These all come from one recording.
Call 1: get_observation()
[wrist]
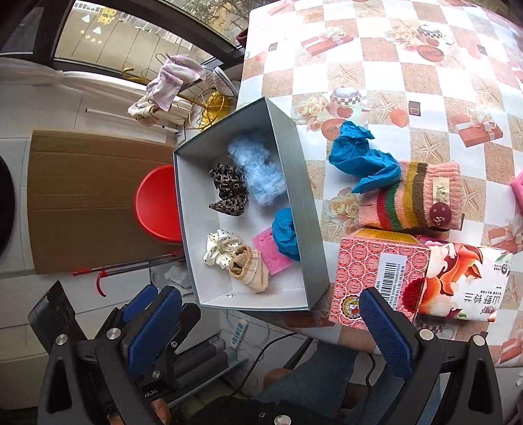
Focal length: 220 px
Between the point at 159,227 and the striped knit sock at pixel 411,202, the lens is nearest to the striped knit sock at pixel 411,202.
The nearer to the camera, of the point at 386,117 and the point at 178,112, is the point at 386,117.
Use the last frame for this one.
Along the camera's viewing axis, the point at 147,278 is 111 cm out.
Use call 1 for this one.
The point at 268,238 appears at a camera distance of 35 cm.
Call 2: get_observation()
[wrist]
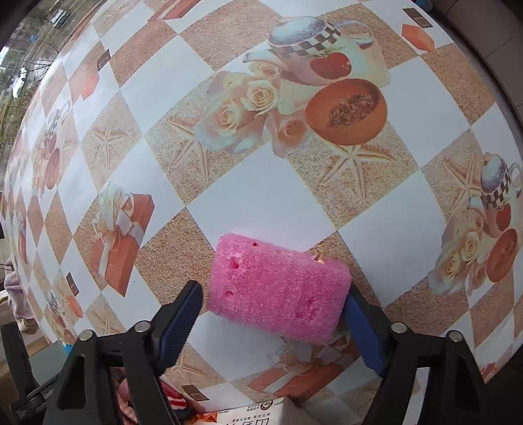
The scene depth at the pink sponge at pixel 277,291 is 10 cm.
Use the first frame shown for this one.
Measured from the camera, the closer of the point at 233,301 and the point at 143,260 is the point at 233,301.
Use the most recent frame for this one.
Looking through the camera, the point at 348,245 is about 11 cm away.
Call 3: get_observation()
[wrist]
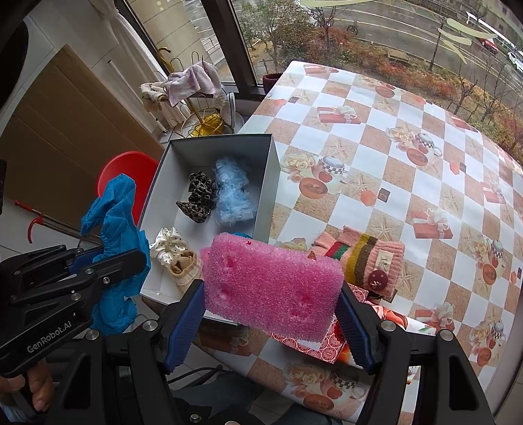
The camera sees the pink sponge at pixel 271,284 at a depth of 10 cm.
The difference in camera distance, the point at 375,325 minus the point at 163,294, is -29 cm.
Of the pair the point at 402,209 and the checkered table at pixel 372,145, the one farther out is the checkered table at pixel 372,145.
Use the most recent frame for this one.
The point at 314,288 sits 10 cm from the camera.
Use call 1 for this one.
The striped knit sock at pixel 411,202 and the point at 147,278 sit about 131 cm from each other.
